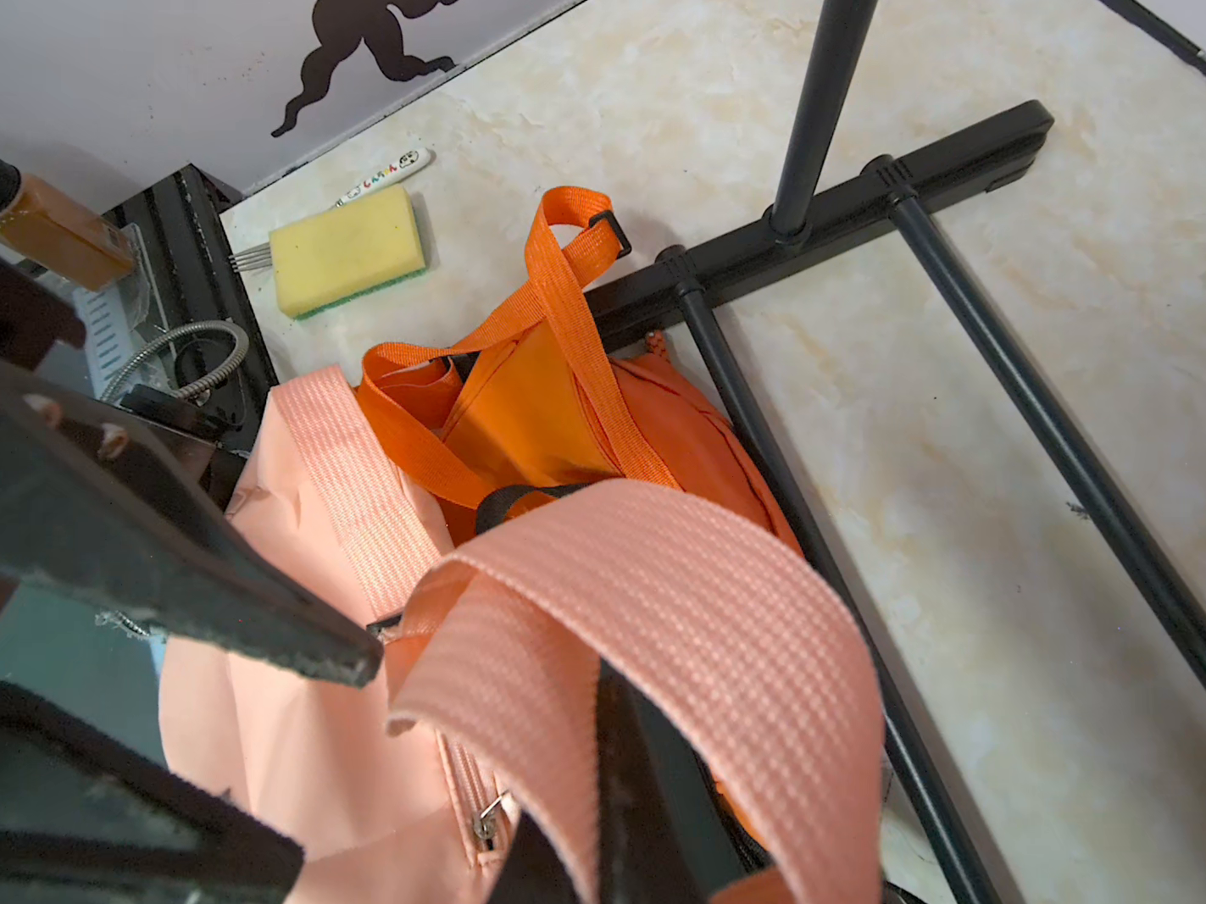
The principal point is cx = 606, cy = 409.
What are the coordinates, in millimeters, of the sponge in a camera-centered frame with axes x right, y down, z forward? (-199, -102, 449)
